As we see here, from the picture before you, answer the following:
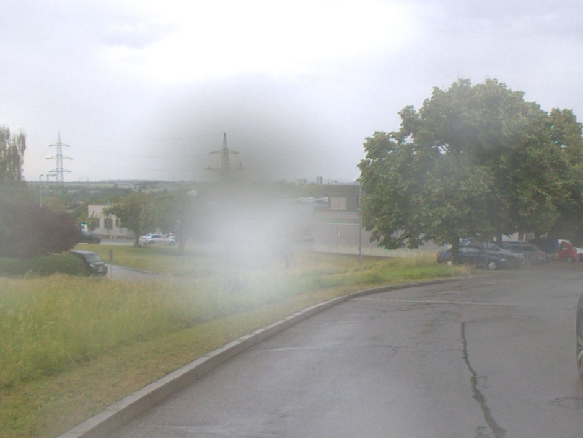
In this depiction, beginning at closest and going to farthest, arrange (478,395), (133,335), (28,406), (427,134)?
(28,406)
(478,395)
(133,335)
(427,134)

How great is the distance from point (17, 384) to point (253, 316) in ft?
31.8

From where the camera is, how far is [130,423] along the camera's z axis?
28.6 feet

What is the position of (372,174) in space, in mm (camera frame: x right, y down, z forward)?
(4026, -2082, 49330)

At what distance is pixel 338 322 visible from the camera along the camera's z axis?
1972 centimetres

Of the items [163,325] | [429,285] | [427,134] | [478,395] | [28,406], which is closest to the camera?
[28,406]

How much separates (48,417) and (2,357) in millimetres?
1492

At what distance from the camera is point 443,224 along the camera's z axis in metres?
45.7

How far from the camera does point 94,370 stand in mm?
10964

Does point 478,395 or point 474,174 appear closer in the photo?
point 478,395

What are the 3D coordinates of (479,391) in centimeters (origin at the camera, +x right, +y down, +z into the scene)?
(206, 179, 1079)

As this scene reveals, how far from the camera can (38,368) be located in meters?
10.3

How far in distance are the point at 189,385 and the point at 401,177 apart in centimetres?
3712

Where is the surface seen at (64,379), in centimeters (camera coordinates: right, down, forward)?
(-229, 155, 1030)

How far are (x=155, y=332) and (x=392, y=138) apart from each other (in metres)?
34.6

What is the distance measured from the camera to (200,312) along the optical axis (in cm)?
1737

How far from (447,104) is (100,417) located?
39.5 m

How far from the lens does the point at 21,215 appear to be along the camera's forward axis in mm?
80993

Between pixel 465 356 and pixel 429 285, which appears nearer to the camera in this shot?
pixel 465 356

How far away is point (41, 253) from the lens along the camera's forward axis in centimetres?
7949

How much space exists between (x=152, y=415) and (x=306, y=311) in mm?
12128

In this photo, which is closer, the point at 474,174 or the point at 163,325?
the point at 163,325

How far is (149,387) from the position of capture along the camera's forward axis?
10000 mm
